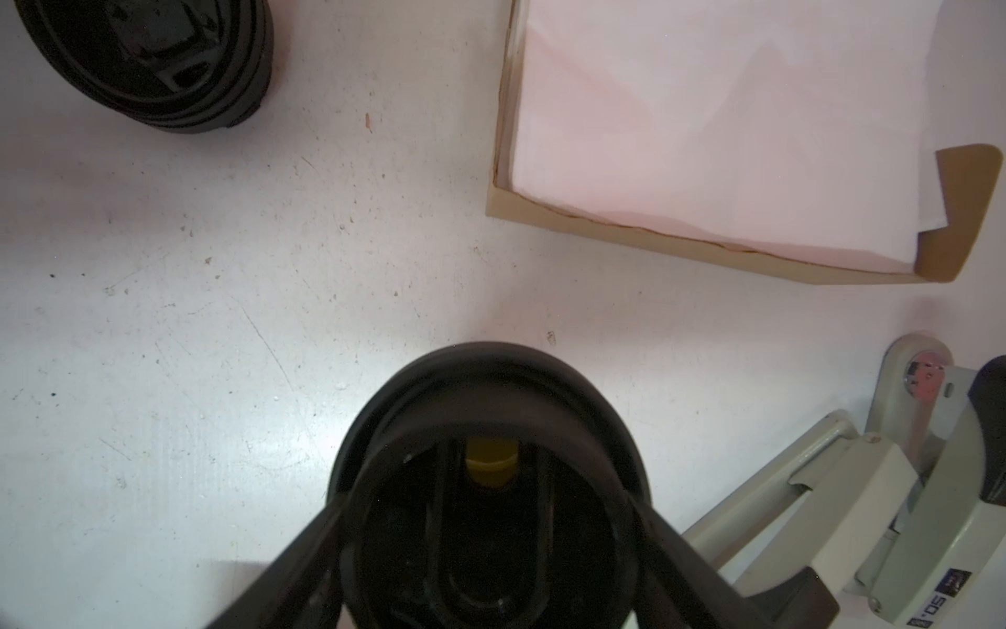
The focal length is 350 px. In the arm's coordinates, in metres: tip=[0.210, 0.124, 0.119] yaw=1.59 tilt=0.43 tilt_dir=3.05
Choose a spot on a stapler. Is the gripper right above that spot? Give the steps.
Stapler: pixel (897, 490)
Spot straight below the gripper: (478, 397)
Error right in the image: about 0.220 m
Error up in the image: about -0.036 m
Image right, in the arm's axes = (cos(yaw), sin(yaw)) = (cos(1.59), sin(1.59)) = (-0.019, 1.000)
Image up, in the arm's axes = (-sin(yaw), cos(yaw)) = (-1.000, -0.019)
Move = error right * image right + error up * image up = 0.220 * (-0.019, 1.000) + (-0.036) * (-1.000, -0.019) = (0.032, 0.221) m
Target = tip + move = (0.210, 0.124) + (0.032, 0.221) = (0.242, 0.345) m
Distance to move = sqrt(0.032^2 + 0.221^2) = 0.223 m
Lined up (within 0.02 m)? 0.223 >= 0.02, so no
